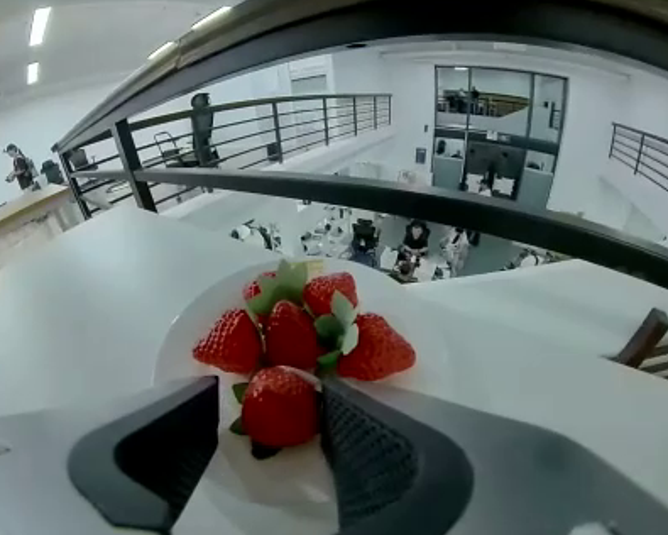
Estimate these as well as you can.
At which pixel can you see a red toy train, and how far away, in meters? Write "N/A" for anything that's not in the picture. N/A
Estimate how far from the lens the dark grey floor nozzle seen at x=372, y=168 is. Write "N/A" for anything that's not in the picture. N/A
